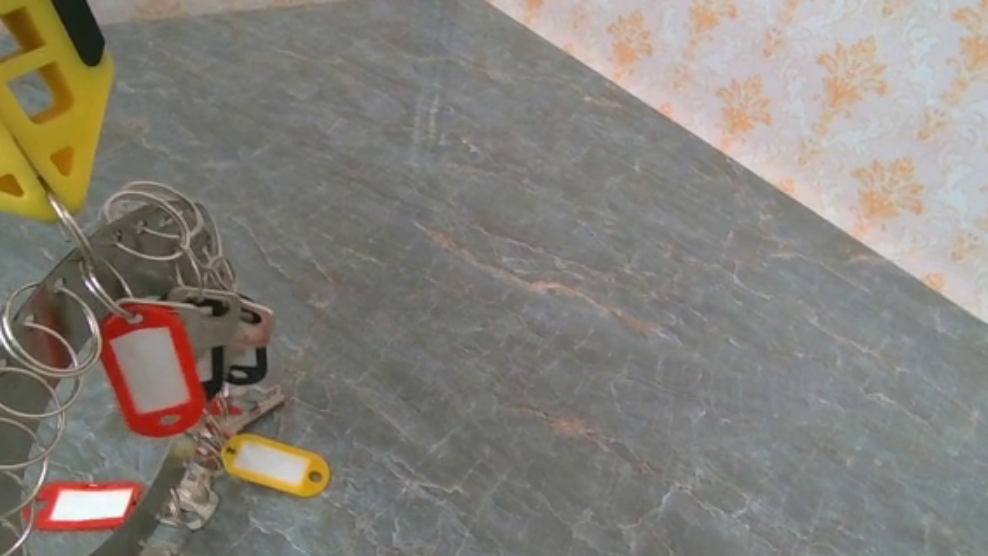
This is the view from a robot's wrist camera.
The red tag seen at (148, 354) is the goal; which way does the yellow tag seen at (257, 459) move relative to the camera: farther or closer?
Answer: closer
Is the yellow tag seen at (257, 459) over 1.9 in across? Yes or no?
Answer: no
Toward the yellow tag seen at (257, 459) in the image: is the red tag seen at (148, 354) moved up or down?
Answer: down
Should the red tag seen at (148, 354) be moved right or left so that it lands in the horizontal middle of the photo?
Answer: right
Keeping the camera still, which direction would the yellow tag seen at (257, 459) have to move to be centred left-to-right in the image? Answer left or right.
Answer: right
